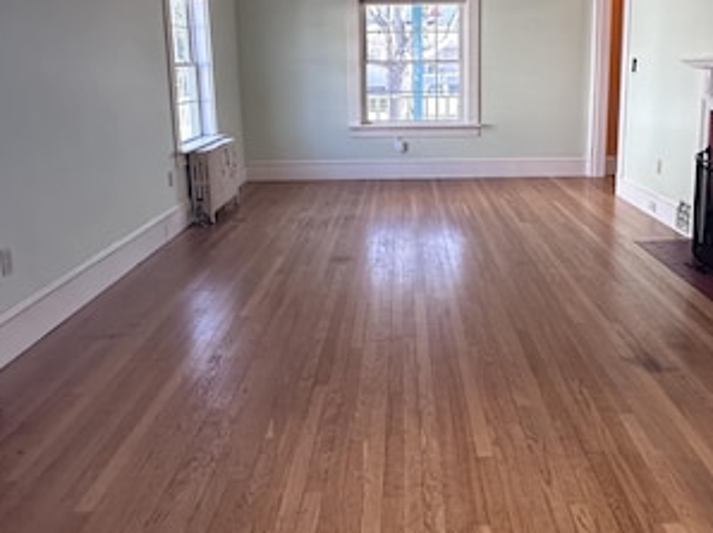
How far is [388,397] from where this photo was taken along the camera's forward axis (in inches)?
106

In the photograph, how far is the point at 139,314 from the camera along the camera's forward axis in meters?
3.71

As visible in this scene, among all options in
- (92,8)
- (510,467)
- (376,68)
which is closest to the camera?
(510,467)

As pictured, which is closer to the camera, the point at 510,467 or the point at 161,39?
the point at 510,467

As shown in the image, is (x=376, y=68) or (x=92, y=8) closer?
(x=92, y=8)

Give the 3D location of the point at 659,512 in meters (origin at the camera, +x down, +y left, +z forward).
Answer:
(0.71, -0.90, 1.96)

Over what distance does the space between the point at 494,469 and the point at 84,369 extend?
1864mm

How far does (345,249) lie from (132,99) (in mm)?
1739

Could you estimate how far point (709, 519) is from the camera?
75.2 inches

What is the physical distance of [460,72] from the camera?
6941 mm

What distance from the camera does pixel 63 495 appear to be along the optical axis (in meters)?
2.24

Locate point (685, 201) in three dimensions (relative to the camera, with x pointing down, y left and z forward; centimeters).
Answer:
(-50, -249, 472)

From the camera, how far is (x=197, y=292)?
400 cm

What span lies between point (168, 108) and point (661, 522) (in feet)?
14.3

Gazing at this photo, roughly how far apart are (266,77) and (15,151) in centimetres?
427

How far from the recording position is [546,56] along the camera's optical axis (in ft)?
22.2

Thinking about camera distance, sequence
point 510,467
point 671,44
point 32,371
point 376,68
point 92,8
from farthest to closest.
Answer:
point 376,68
point 671,44
point 92,8
point 32,371
point 510,467

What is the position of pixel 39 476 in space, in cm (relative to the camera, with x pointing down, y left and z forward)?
(65, 100, 235)

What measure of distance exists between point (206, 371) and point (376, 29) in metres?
4.97

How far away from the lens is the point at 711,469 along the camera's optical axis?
213 cm

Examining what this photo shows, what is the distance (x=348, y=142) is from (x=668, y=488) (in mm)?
5686

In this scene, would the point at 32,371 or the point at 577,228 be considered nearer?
the point at 32,371

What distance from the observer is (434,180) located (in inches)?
281
